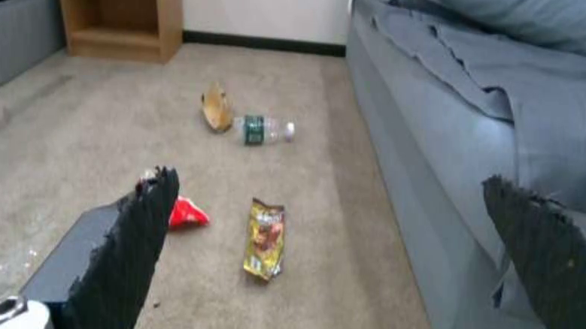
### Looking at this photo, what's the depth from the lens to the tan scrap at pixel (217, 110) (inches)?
approximately 45.2 inches

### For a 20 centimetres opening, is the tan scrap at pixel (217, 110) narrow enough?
yes

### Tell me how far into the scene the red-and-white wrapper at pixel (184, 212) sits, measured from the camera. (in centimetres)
approximately 75.7 centimetres

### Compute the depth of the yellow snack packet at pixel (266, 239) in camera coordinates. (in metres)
approximately 0.763 metres

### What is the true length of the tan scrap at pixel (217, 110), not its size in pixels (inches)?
approximately 5.7 inches

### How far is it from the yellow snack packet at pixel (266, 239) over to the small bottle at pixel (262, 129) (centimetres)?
approximately 37.1 centimetres

